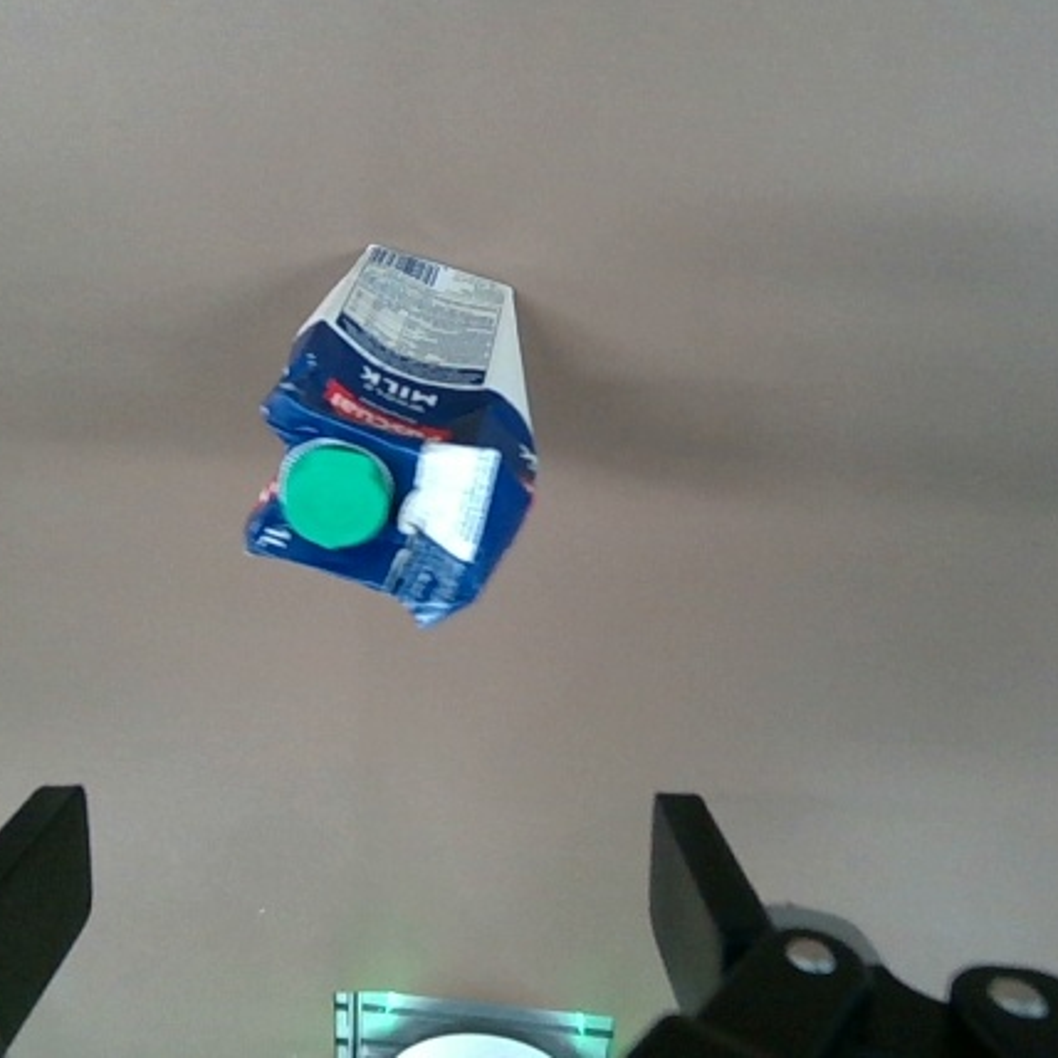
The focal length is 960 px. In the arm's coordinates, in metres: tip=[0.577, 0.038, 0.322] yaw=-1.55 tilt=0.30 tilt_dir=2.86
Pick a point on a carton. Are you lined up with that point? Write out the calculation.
Carton: pixel (401, 465)
Going straight down, the gripper lands at: (442, 498)
Offset right in the picture: about -0.013 m
Offset up in the picture: about 0.009 m
Picture right, in the arm's axes = (cos(yaw), sin(yaw)) = (cos(-1.55), sin(-1.55)) = (0.021, -1.000)
Picture up, in the arm's axes = (-sin(yaw), cos(yaw)) = (1.000, 0.021)
Move = offset right * picture right + offset up * picture up = -0.013 * (0.021, -1.000) + 0.009 * (1.000, 0.021) = (0.009, 0.013) m
New position = tip + move = (0.577, 0.038) + (0.009, 0.013) = (0.586, 0.051) m
Distance to move = sqrt(0.009^2 + 0.013^2) = 0.016 m
Lined up (within 0.02 m)? 0.016 < 0.02, so yes
